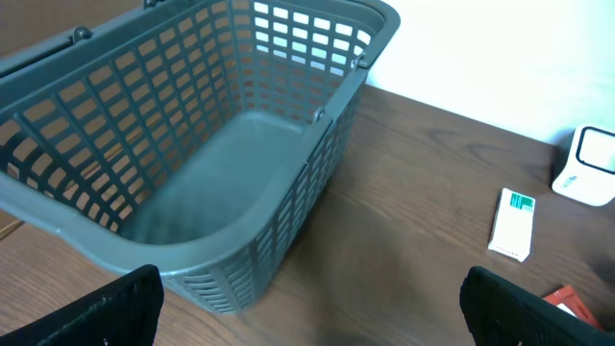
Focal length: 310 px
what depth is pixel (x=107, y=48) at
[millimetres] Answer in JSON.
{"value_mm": 363}
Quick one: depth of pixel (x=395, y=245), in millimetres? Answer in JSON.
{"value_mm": 494}
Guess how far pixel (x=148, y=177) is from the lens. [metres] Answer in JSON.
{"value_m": 0.483}
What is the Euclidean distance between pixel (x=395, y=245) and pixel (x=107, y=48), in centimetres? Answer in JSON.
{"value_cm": 47.4}
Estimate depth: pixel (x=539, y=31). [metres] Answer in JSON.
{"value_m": 0.543}
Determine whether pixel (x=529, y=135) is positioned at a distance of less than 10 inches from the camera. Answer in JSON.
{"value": false}
